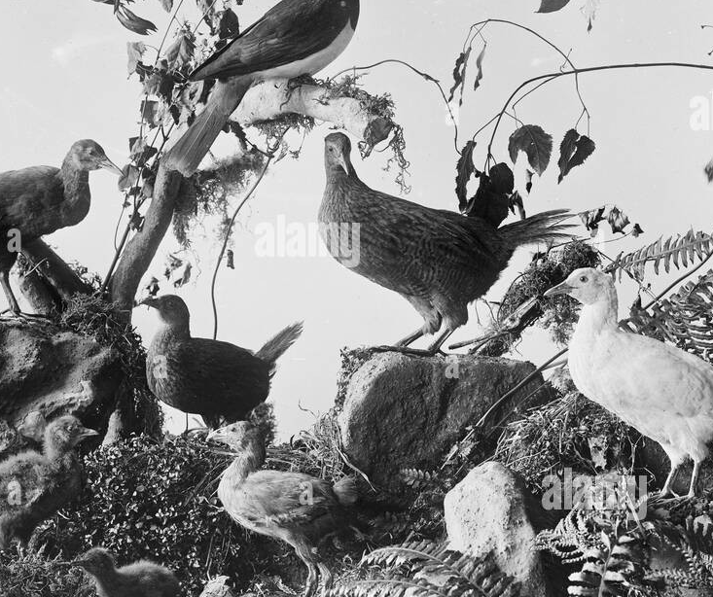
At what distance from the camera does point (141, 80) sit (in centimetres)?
260

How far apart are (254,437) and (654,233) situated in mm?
1043

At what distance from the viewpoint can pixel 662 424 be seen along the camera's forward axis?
7.70ft

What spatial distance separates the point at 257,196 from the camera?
2608mm

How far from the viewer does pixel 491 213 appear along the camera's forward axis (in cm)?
256

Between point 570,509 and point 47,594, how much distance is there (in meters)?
1.18

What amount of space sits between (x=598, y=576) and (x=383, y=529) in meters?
0.49

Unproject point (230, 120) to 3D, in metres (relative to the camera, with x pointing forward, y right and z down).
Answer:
(2.61, -0.31, -0.43)

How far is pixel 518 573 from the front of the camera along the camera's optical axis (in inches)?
89.5

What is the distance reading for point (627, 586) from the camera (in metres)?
2.22

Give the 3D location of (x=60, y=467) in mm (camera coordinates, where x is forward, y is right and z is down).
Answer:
(2466, -678, 387)

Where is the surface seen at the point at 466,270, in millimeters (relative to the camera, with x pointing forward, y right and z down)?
(2508, 252, -64)

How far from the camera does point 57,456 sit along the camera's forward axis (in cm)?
247

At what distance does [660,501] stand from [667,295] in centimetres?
48

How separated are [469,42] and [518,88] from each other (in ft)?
0.53

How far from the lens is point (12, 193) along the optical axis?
254 cm

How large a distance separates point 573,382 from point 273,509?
2.41ft

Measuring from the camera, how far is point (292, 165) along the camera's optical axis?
2.61m
